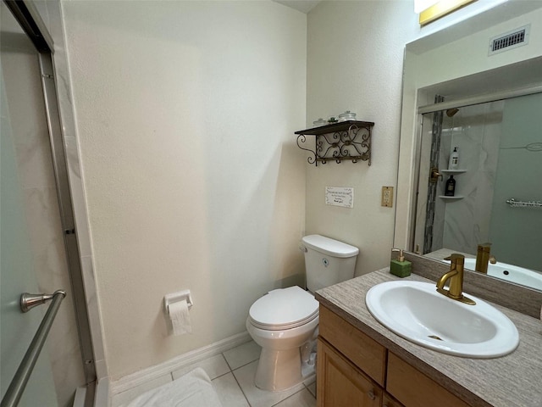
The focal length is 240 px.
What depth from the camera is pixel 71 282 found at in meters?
1.27

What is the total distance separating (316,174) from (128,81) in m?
1.31

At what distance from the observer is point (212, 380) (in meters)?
1.53

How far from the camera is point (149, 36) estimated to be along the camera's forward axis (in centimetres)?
131

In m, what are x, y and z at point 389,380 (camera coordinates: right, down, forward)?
(0.38, 0.57, 0.77)

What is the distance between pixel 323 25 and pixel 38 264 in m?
2.19

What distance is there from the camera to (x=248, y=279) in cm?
180

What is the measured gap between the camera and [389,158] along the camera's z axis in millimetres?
1324

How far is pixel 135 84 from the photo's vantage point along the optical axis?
131cm

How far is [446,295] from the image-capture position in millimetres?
946

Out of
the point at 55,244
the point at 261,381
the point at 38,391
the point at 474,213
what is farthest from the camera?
the point at 261,381

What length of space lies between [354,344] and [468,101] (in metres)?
1.09

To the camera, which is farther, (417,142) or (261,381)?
(261,381)

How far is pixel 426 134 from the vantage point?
3.84ft

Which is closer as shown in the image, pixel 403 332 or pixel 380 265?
pixel 403 332

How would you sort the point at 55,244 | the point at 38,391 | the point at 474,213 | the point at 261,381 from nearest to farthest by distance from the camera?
the point at 38,391 < the point at 474,213 < the point at 55,244 < the point at 261,381

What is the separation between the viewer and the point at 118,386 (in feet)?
4.76

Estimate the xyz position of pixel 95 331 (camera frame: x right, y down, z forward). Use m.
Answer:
(-0.98, 0.72, 1.34)

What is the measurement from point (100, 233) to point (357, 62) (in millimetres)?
1776

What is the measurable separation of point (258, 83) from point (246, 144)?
1.41 ft

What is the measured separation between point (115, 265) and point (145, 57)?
118 cm

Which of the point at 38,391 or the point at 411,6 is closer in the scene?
the point at 38,391

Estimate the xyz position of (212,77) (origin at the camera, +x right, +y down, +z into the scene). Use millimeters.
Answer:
(-363, -787, 1501)
